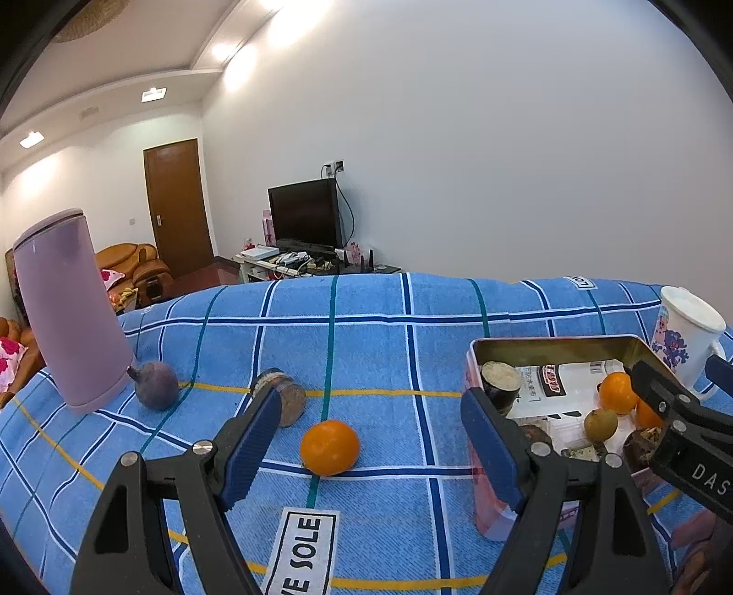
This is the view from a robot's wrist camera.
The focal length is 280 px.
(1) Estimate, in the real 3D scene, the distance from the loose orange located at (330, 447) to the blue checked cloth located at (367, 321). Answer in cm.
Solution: 15
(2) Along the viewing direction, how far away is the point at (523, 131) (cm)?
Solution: 86
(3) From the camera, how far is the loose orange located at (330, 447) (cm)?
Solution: 16
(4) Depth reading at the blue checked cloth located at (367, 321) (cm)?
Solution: 28
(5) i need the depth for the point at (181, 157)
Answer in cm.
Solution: 303
